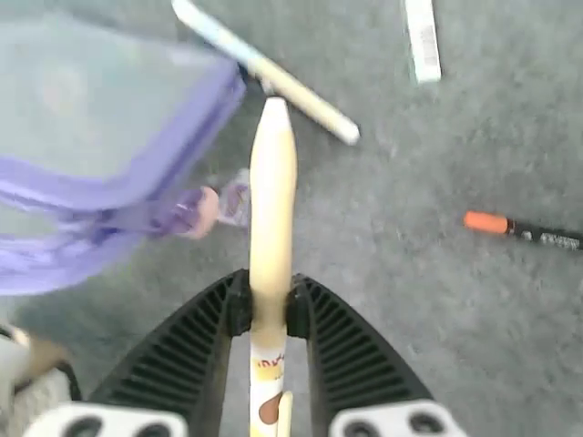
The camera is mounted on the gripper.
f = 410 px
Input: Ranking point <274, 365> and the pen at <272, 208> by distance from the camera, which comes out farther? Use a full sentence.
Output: Between the pen at <272, 208> and point <274, 365>, the one that lies farther from the camera is point <274, 365>.
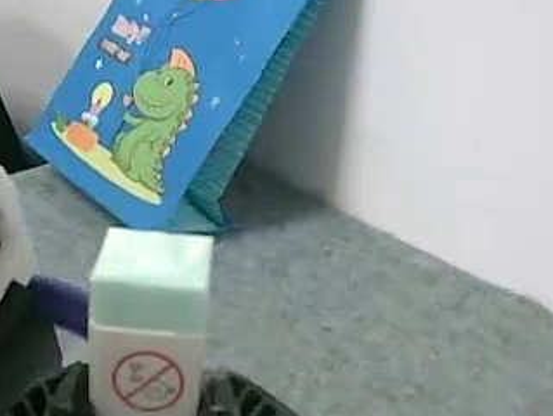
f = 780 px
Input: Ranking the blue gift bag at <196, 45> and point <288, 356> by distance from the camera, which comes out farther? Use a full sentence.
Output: Between point <288, 356> and the blue gift bag at <196, 45>, the one that lies farther from the camera is the blue gift bag at <196, 45>.
